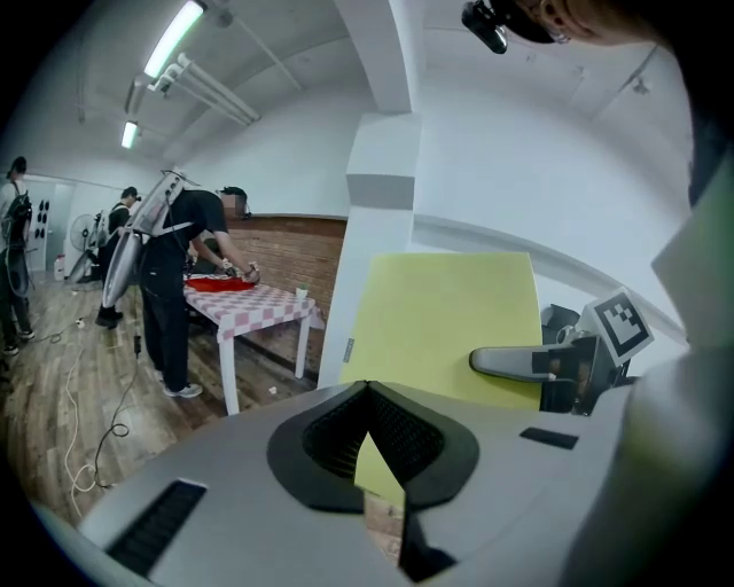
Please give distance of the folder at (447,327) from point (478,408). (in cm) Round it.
14 centimeters

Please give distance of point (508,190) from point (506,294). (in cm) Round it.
114 centimeters

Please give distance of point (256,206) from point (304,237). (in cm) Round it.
62 centimeters

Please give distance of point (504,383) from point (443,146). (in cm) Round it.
137 centimeters

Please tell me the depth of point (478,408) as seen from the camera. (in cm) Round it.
7 centimeters

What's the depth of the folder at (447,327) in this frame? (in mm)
196 millimeters

